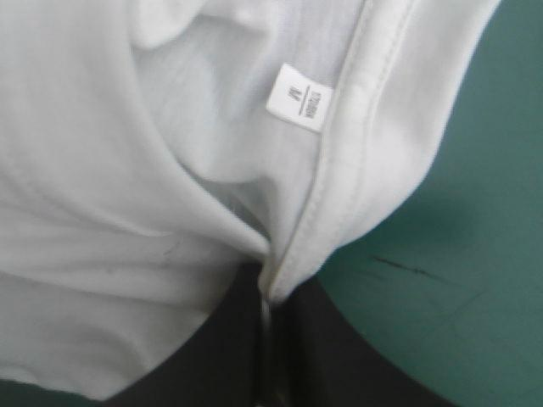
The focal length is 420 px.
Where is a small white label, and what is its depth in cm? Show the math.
Pixel: (301, 103)
Endpoints: (273, 87), (326, 109)
Span in pixels = √((326 - 273)² + (109 - 87)²) = 57 px
True span ≈ 1.3 cm
Distance from the camera = focal length · true span / span in pixels = 420 · 1.3 / 57 = 9.6 cm
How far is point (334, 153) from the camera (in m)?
0.091
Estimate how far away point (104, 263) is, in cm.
10.5
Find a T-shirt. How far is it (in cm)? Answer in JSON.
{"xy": [128, 170], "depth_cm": 9.0}
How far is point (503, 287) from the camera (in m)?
0.107
